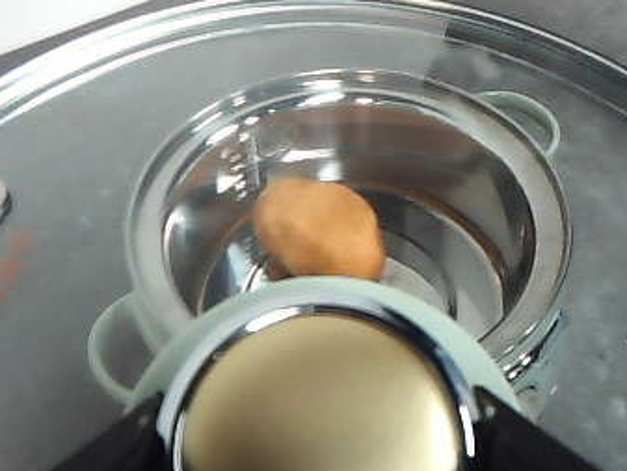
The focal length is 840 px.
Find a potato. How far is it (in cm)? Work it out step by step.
Pixel: (319, 229)
Edge pixels: (253, 224), (383, 230)
Apparent size = √((383 − 253)² + (230 − 224)²) = 130 px
Real size ≈ 7.8 cm
Distance = focal length × real size / apparent size = 840 × 7.8 / 130 = 50.4 cm
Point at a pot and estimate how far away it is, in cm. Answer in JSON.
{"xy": [529, 201], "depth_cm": 47.1}
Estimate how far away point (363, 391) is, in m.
0.108
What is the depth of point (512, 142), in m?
0.497
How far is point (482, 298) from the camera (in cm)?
52.8
